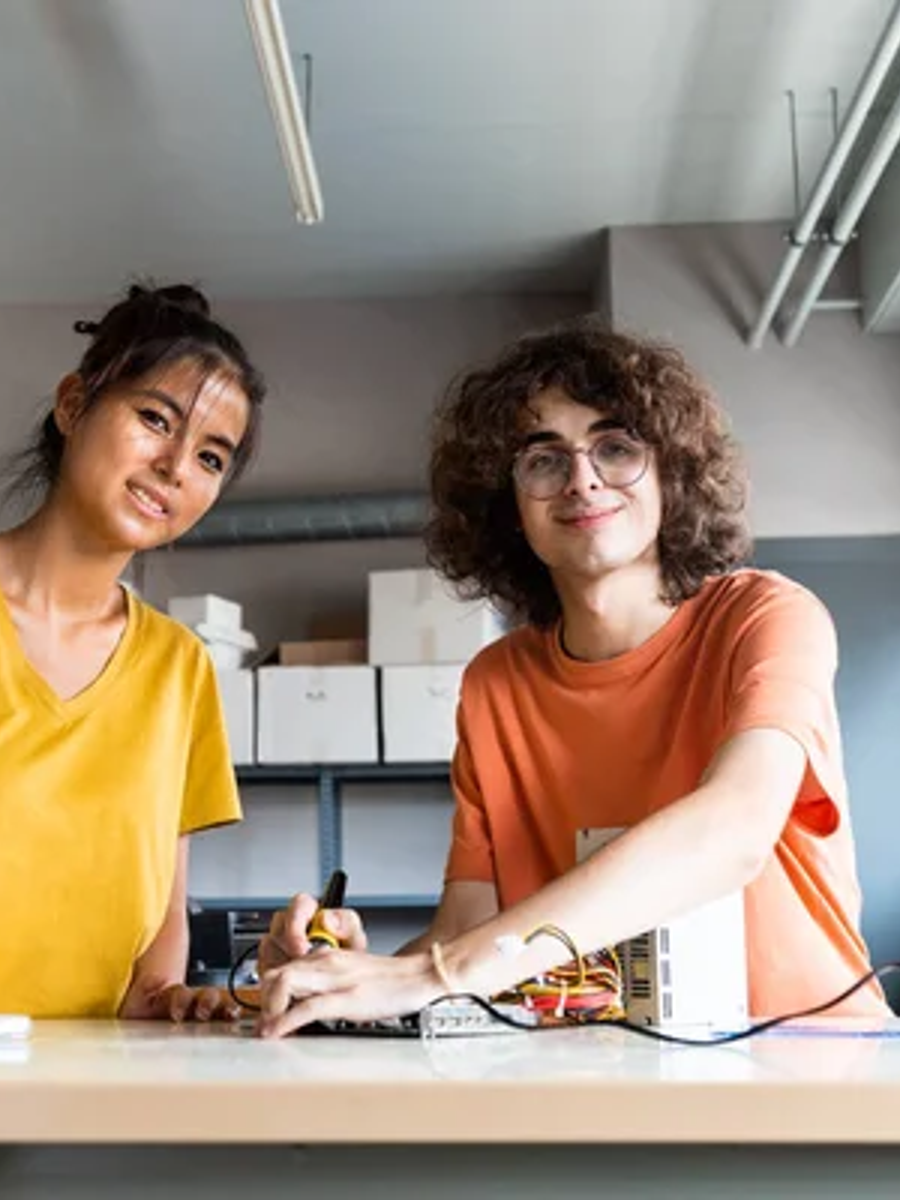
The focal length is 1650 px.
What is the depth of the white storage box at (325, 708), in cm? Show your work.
Endpoints: (256, 714), (377, 714)
Physical span ≈ 36.4 cm
Span in the image = 377 - 256 = 121 px
Depth = focal length × physical span / span in the image = 1650 × 36.4 / 121 = 496.4 cm
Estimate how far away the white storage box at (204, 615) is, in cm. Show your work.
Endpoints: (167, 611), (242, 613)
Physical span ≈ 22.7 cm
Span in the image = √((242 - 167)² + (613 - 611)²) = 75 px
Depth = focal length × physical span / span in the image = 1650 × 22.7 / 75 = 499.4 cm
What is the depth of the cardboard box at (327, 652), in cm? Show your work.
Endpoints: (277, 654), (367, 651)
Physical span ≈ 27.9 cm
Span in the image = √((367 - 277)² + (654 - 651)²) = 90 px
Depth = focal length × physical span / span in the image = 1650 × 27.9 / 90 = 511.5 cm
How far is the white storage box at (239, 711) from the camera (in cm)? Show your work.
Endpoints: (235, 669), (240, 765)
Physical span ≈ 29.0 cm
Span in the image = √((240 - 235)² + (765 - 669)²) = 96 px
Depth = focal length × physical span / span in the image = 1650 × 29.0 / 96 = 498.4 cm
